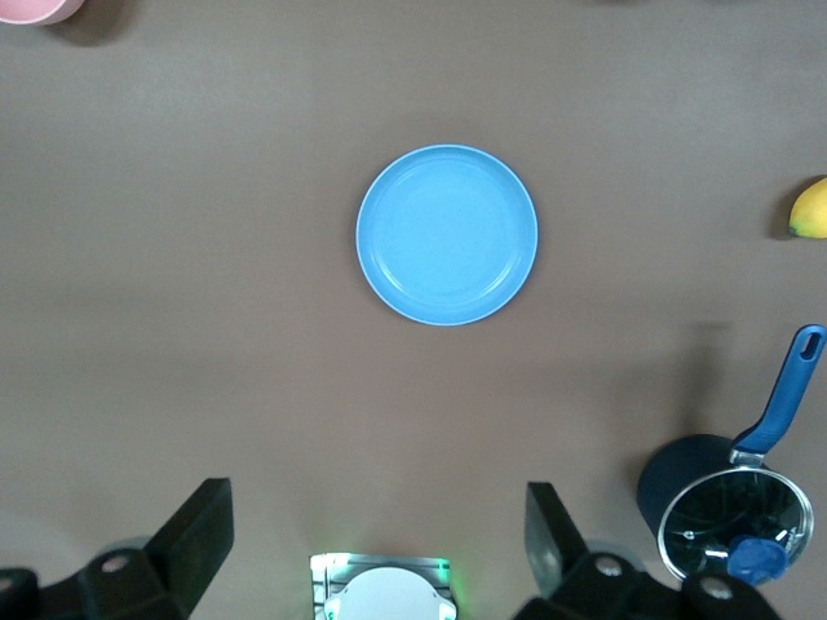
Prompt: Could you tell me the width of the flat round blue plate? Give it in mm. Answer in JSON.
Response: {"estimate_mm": 199}

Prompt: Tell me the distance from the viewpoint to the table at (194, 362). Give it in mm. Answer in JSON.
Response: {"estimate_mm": 618}

